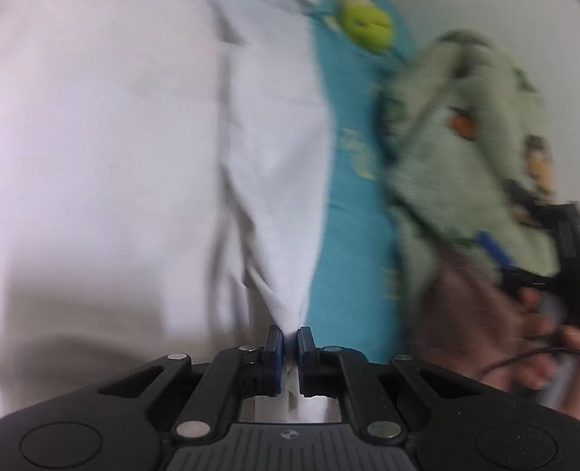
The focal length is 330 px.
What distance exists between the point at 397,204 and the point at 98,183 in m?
0.397

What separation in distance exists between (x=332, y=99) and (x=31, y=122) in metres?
0.345

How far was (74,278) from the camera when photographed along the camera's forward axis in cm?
15.5

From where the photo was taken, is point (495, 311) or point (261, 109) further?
point (495, 311)

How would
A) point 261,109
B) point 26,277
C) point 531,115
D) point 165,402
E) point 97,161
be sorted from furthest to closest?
point 531,115, point 261,109, point 97,161, point 26,277, point 165,402

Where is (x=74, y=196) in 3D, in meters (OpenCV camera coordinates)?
(-0.130, -0.025, 0.164)

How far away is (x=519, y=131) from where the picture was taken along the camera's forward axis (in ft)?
1.110

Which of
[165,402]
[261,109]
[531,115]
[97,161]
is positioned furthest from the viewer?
[531,115]

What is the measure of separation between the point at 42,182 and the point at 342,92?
1.263 ft

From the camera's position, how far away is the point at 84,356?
0.146 metres

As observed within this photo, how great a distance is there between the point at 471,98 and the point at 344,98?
19.0 centimetres

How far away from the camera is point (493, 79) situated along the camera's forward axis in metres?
0.353

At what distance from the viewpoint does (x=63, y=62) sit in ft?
0.532

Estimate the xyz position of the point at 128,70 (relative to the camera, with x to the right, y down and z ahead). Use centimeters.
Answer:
(-12.1, -12.6, 20.0)

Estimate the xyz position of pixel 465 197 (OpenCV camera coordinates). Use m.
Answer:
(0.229, -0.052, 0.379)

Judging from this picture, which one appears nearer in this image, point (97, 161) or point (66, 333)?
point (66, 333)

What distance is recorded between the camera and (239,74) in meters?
0.267

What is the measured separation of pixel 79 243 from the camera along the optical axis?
161 millimetres

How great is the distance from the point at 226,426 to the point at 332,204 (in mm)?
318

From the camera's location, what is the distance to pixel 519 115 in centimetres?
33.7

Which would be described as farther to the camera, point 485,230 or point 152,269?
point 485,230

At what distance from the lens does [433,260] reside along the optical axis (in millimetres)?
441

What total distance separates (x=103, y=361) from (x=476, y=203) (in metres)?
0.428
